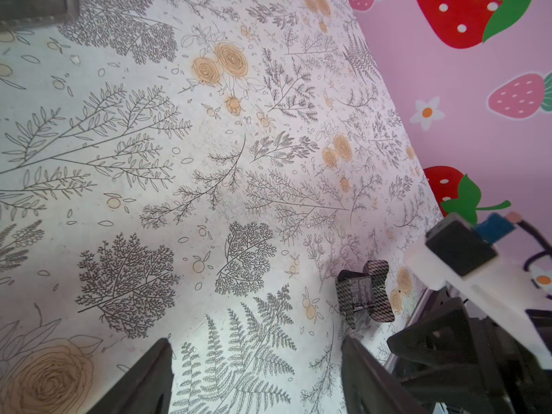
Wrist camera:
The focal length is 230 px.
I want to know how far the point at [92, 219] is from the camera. 0.138 m.
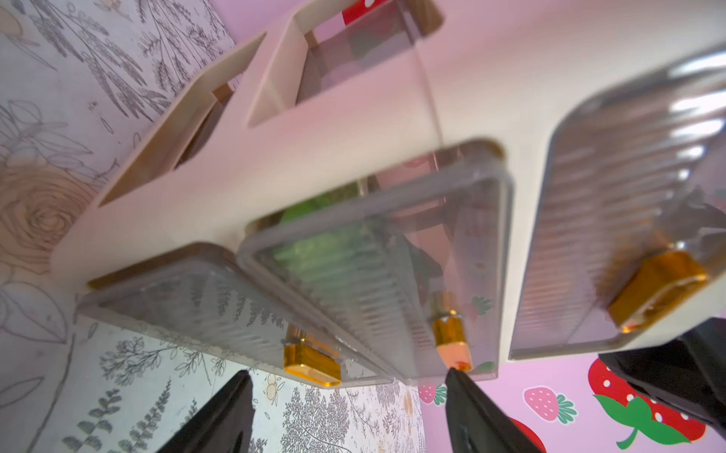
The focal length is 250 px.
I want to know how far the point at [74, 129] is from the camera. 0.114 m.
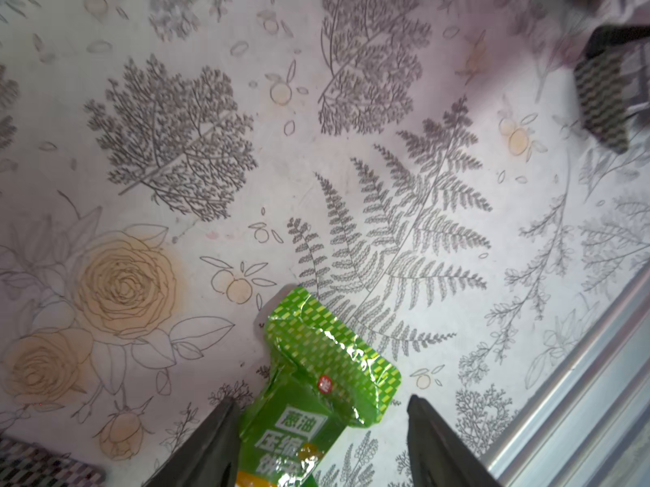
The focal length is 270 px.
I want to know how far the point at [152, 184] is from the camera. 0.106 m.
